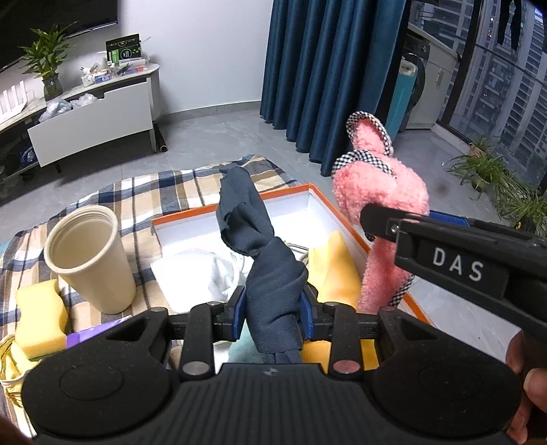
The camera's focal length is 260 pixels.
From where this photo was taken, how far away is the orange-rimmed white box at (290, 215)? 35.6 centimeters
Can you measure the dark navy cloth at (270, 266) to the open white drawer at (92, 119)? 108.8 centimeters
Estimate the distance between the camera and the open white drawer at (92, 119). 76.7 centimeters
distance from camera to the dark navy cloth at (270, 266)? 13.4 centimeters
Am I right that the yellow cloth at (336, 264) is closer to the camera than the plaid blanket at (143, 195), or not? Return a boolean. True
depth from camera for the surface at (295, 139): 129.4 centimeters
